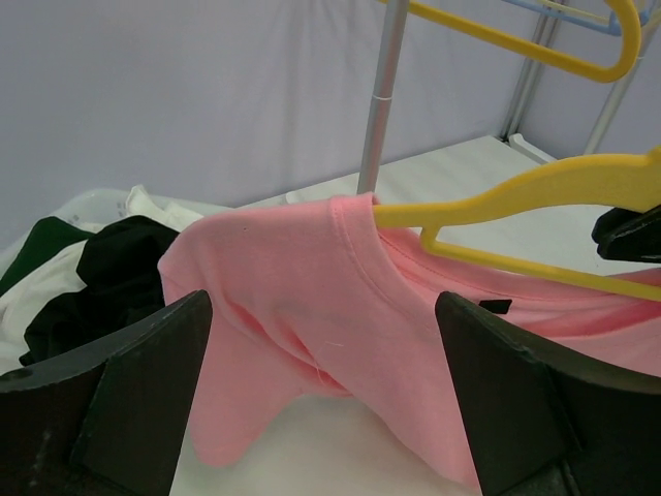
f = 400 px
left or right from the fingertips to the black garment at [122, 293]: left
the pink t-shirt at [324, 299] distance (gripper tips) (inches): 2.7
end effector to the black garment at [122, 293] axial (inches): 5.5
